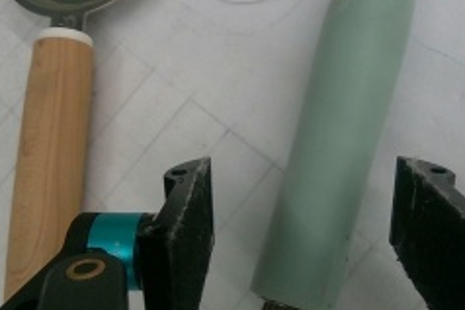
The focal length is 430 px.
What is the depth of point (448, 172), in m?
0.087
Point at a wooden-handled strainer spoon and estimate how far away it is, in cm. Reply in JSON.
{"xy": [55, 137], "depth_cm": 13.4}
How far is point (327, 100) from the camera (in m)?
0.114
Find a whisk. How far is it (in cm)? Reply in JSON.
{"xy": [344, 127], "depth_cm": 11.1}
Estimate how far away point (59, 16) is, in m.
0.153
